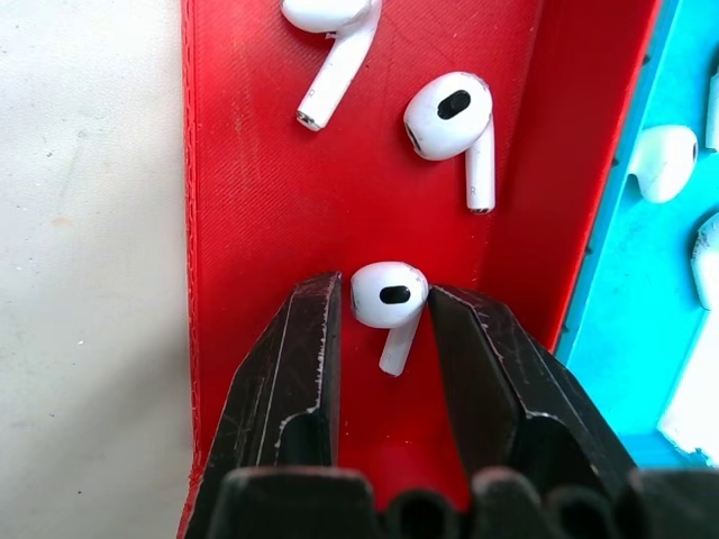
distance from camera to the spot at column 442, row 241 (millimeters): 107
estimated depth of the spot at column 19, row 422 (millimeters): 112
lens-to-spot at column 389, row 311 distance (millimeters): 97
